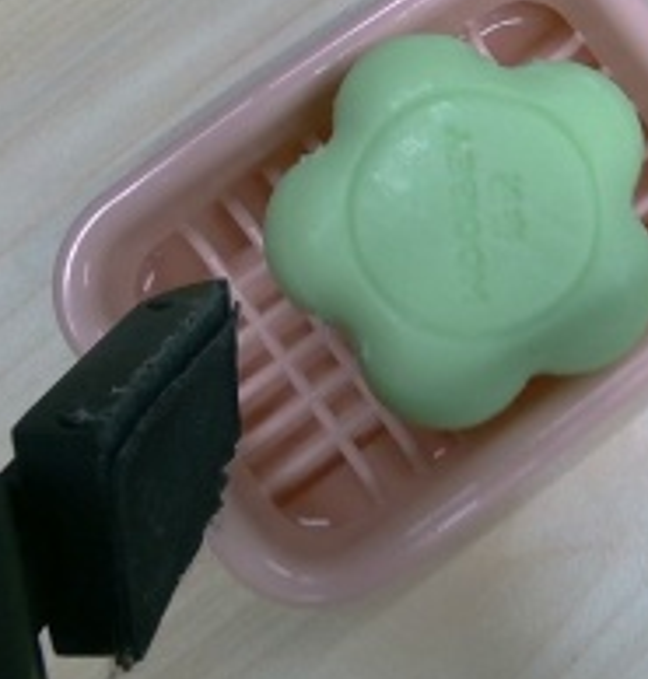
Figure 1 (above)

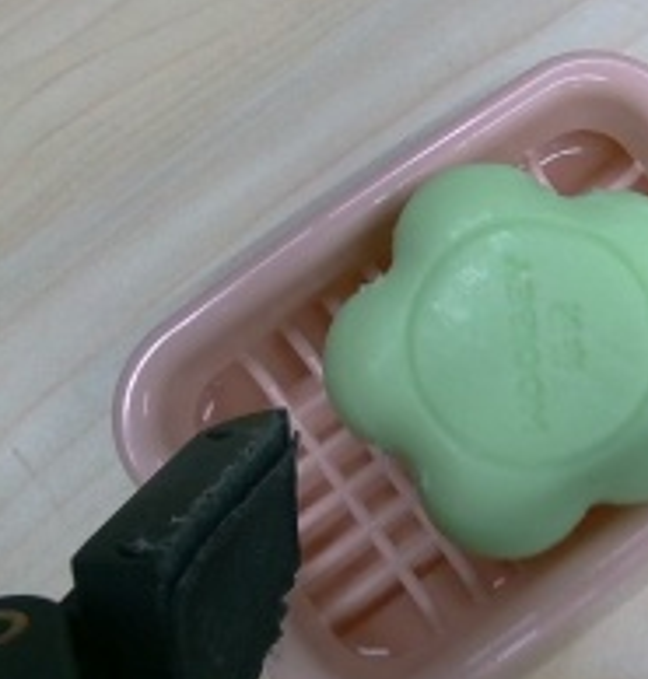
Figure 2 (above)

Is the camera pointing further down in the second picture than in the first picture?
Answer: No
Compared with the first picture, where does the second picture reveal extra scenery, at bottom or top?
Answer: Top
